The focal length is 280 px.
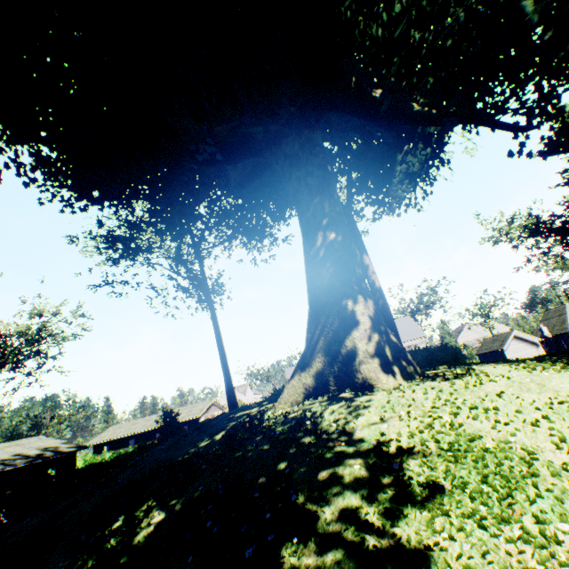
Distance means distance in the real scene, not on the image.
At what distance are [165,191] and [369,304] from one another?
745 cm

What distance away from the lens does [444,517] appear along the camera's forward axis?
3.38 meters

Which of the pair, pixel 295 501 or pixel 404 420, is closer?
pixel 295 501

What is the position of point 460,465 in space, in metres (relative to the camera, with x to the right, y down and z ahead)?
(2.45, 2.53, 3.97)

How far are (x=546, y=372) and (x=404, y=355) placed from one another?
324 centimetres

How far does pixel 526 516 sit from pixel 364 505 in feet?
6.03

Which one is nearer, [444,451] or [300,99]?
[444,451]

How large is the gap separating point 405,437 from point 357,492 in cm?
138

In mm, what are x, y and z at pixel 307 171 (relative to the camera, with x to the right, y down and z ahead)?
(834, -4171, 10469)

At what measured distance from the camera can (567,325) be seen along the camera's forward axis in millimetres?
45062

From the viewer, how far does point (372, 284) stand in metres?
14.4

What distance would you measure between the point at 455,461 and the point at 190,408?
5422 centimetres

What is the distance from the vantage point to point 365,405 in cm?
671

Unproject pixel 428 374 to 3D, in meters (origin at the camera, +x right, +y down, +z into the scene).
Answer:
(4.33, 2.72, 8.58)

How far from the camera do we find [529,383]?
597 centimetres

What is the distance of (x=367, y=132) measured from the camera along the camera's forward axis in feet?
55.8

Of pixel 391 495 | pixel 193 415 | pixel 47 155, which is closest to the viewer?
pixel 391 495

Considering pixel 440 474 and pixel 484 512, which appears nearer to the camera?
pixel 484 512

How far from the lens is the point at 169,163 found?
29.9 feet

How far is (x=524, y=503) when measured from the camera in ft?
10.4

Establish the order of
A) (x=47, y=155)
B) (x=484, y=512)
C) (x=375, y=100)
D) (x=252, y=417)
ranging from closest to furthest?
(x=484, y=512) < (x=252, y=417) < (x=375, y=100) < (x=47, y=155)

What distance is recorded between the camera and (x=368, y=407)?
6.61 meters

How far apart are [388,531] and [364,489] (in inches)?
28.5
